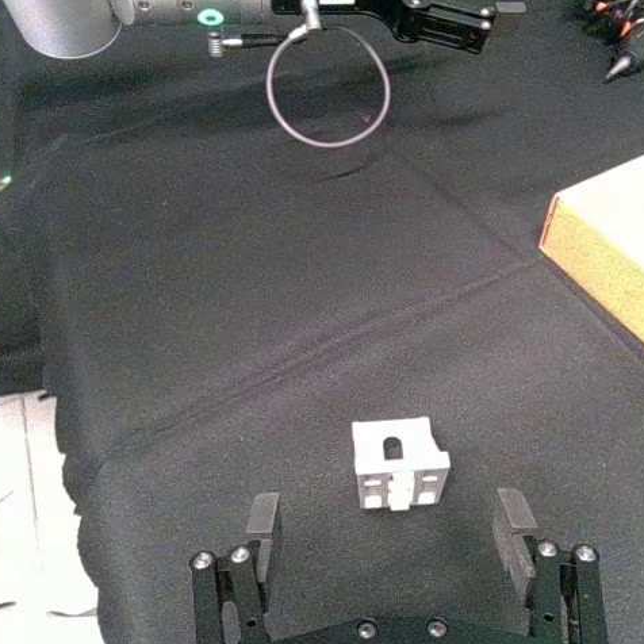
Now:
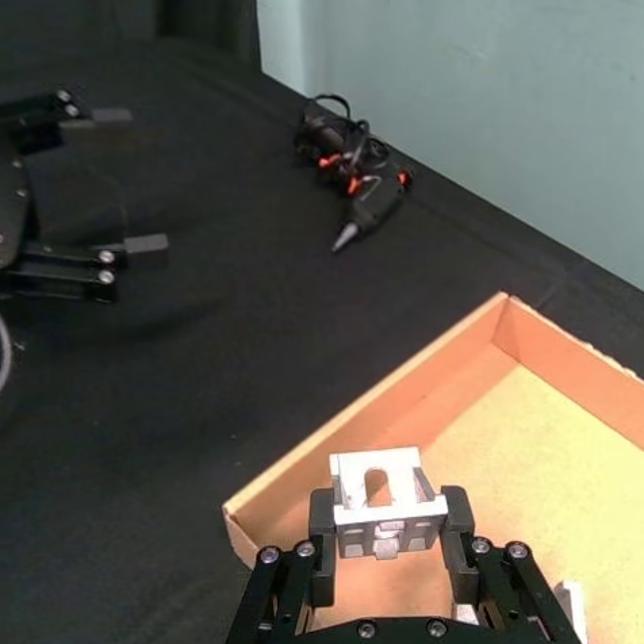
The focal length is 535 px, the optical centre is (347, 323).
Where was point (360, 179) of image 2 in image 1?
[635, 21]
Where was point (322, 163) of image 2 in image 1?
[600, 6]
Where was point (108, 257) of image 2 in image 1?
[486, 13]
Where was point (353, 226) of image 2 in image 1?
[627, 59]
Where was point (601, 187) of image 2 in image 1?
out of view
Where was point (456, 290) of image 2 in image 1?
out of view
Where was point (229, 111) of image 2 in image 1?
out of view
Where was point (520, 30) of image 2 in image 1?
out of view
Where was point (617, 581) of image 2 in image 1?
out of view
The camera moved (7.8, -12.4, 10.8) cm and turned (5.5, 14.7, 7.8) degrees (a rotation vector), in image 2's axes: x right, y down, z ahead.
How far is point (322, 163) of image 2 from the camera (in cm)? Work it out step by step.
In image 1: (600, 6)
Lens distortion: small
With the camera's turn undone = (600, 6) rotated by (-5.5, -14.7, -7.8) degrees = (404, 72)
Parallax in y = 72 − 163 = -91 px
Pixels from centre = 72 − 323 = -251 px
Depth = (focal length × move down − pixels from centre × move ahead) / parallax = (535 × (-12.4) − (-251) × 10.8) / (-91) = (-6634 − (-2710.8)) / (-91) = -3923.2 / (-91) = 43.1 cm
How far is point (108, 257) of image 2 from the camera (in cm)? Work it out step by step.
In image 1: (486, 13)
Lens distortion: small
With the camera's turn undone = (486, 13) rotated by (-5.5, -14.7, -7.8) degrees = (306, 78)
Parallax in x = 306 − 108 = 198 px
Pixels from centre = 306 − 347 = -41 px
Depth = (focal length × move right − pixels from centre × move ahead) / parallax = (535 × 7.8 − (-41) × 10.8) / 198 = (4173 − (-442.8)) / 198 = 4615.8 / 198 = 23.3 cm
